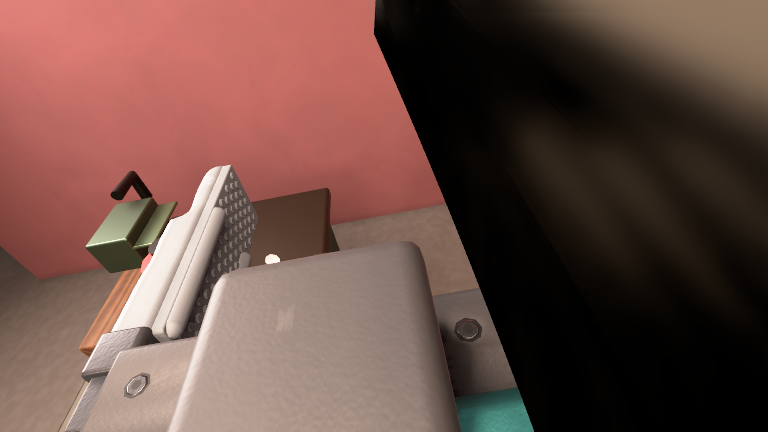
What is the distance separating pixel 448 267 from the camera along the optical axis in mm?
1889

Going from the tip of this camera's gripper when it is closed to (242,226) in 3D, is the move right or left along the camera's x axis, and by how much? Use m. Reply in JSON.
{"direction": "left", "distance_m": 0.044}

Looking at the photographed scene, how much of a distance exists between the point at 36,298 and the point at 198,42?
6.074 feet

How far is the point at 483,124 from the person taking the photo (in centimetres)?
5.7

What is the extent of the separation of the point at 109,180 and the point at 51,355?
2.957ft

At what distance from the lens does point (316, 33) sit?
1.609 m

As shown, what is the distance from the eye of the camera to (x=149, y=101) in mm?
1736

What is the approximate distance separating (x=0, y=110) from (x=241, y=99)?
104.4 cm

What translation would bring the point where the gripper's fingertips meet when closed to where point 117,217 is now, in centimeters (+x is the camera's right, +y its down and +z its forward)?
(-87.7, 2.4, 113.6)

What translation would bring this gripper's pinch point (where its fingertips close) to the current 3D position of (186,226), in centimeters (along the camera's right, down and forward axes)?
(-5.2, 2.2, -3.5)

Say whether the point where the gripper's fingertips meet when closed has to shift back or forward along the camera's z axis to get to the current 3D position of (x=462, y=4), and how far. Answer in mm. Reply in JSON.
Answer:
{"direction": "back", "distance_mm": 36}

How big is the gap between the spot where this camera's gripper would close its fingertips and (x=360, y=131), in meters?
1.802

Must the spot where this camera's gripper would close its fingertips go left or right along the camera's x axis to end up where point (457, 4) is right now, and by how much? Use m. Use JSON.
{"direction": "right", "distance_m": 0.033}

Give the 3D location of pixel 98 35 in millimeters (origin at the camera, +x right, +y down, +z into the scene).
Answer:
(-1140, -721, 1551)

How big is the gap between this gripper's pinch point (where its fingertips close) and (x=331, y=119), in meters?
1.775

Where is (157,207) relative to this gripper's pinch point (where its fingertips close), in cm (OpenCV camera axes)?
(-78.7, -1.1, 121.0)

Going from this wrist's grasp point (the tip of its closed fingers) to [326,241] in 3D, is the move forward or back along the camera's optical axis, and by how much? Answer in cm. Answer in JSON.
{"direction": "forward", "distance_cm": 118.8}

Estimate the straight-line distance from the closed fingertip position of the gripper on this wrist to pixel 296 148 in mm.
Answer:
1865

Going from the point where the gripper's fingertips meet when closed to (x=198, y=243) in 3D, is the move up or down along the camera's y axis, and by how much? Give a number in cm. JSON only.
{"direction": "down", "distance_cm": 2.7}

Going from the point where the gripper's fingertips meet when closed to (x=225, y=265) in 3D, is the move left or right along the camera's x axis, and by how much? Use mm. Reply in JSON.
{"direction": "left", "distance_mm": 43}
